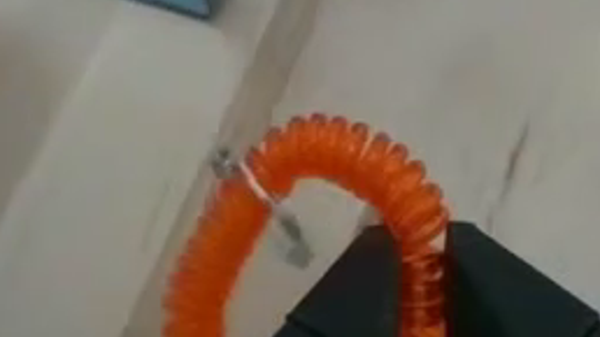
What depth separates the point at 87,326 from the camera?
18.5 cm

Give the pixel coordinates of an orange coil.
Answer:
(345, 219)

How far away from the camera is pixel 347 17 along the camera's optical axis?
0.677 ft

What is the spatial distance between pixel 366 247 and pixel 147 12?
141 millimetres

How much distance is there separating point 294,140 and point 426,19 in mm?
105

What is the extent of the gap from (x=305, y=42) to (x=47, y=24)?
0.076 metres

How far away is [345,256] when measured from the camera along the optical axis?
93 millimetres

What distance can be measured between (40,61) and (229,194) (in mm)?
123

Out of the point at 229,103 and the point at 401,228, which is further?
the point at 229,103

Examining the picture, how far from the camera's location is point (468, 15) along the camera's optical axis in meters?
0.201

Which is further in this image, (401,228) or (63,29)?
(63,29)

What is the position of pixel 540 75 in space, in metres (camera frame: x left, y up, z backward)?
(-0.063, 0.024, -0.192)

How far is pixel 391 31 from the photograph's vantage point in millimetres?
203

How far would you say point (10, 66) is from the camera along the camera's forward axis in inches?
8.51

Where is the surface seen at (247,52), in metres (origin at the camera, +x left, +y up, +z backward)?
(0.014, 0.032, -0.207)

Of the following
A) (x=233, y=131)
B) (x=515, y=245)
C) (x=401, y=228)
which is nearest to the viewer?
(x=401, y=228)

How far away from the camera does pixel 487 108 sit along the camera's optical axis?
0.628ft

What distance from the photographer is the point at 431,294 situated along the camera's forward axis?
9.9cm
